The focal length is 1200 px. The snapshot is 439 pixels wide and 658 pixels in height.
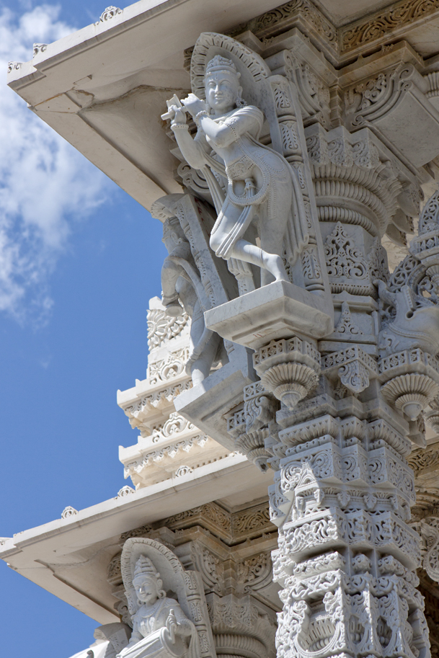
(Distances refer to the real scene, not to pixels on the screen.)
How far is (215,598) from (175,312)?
83.8 inches

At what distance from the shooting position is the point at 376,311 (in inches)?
232

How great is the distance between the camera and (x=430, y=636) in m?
9.75

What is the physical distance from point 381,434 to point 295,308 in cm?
71

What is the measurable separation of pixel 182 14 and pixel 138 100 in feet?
2.49

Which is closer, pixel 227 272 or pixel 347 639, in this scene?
pixel 347 639

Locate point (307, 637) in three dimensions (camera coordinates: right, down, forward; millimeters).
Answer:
(374, 1313, 5110)

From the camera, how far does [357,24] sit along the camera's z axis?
259 inches

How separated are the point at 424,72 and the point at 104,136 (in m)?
1.91

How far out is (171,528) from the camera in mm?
8448

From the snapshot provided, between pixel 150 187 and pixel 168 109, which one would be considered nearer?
pixel 168 109

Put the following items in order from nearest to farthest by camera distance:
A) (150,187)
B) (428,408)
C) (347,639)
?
(347,639) < (428,408) < (150,187)

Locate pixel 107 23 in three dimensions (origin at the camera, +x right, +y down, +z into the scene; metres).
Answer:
(-0.59, -1.62, 6.36)

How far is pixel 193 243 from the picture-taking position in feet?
22.1

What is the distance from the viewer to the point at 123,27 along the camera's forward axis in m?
6.31

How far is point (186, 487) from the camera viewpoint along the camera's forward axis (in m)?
8.16

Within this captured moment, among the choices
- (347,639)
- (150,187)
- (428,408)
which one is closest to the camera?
(347,639)

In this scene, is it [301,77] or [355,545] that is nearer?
[355,545]

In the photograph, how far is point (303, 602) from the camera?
518 centimetres

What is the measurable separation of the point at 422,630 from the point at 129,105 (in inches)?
134

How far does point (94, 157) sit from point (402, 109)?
6.49 ft

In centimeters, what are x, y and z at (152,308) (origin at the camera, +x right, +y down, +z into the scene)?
(-56, -18, 1013)

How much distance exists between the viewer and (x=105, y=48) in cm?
643
